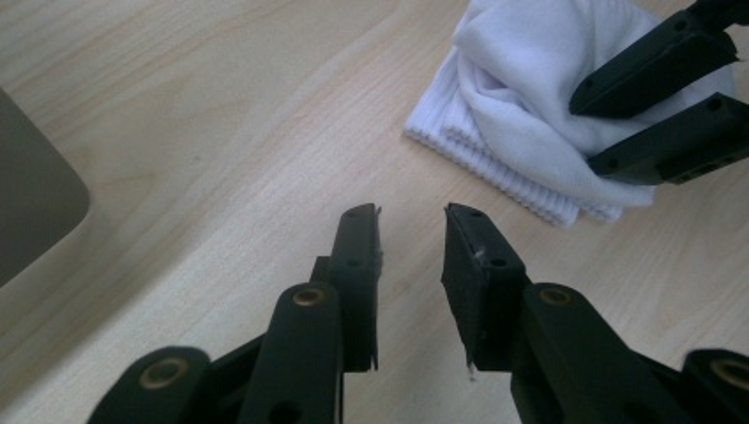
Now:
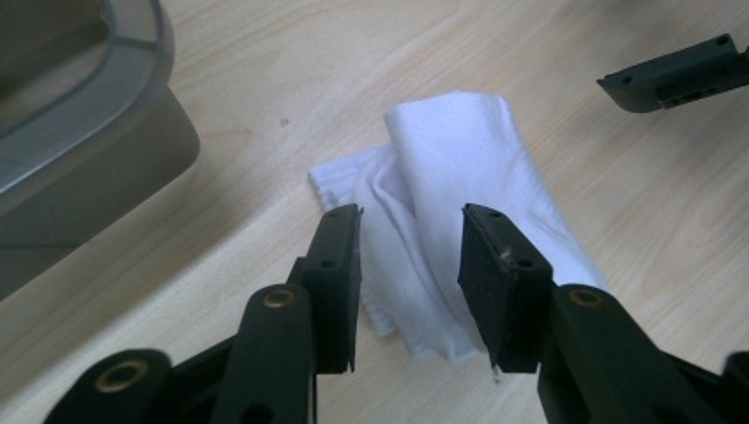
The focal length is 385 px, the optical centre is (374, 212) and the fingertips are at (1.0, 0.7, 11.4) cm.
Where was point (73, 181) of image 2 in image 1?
out of view
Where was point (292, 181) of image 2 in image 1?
[210, 225]
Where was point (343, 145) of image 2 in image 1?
[266, 180]
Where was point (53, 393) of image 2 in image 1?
out of view
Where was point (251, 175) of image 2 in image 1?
[159, 225]
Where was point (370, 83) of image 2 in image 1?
[295, 104]
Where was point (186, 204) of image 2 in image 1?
[79, 267]
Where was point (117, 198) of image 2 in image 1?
out of view
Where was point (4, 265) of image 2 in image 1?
out of view
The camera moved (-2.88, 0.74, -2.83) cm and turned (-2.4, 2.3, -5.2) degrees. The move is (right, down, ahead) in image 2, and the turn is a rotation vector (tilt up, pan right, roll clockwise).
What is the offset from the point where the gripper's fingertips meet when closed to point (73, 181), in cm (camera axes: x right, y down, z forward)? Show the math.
In image 1: out of view, so can't triangulate
Estimated depth ≈ 9.6 cm
Right of the camera = (x - centre x) × depth / focal length = (73 - 374) × 9.6 / 385 = -7.5 cm
Down from the camera = (y - centre y) × depth / focal length = (181 - 212) × 9.6 / 385 = -0.8 cm
From the fingertips = (right, down, depth) - fingertips = (-7.5, -0.8, 9.6) - (1.0, 0.7, 11.4) = (-8.5, -1.5, -1.8) cm
Between the fingers? no
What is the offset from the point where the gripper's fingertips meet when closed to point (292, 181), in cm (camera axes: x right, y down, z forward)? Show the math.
In image 1: (210, 225)
Lens distortion: small
Corrected for the turn = (210, 225) rotated by (2.4, -2.3, 5.2) degrees = (192, 193)
Disparity in x = 192 - 292 = -100 px
Pixels from centre = 192 - 374 = -182 px
Depth = (focal length × move right - pixels from centre × move ahead) / disparity = (385 × (-2.88) - (-182) × (-2.83)) / (-100) = (-1108.8 - 515.06) / (-100) = -1623.86 / (-100) = 16.2 cm
Right of the camera = (x - centre x) × depth / focal length = (292 - 374) × 16.2 / 385 = -3.5 cm
Down from the camera = (y - centre y) × depth / focal length = (181 - 212) × 16.2 / 385 = -1.3 cm
From the fingertips = (right, down, depth) - fingertips = (-3.5, -1.3, 16.2) - (1.0, 0.7, 11.4) = (-4.5, -2.0, 4.8) cm
Between the fingers? no
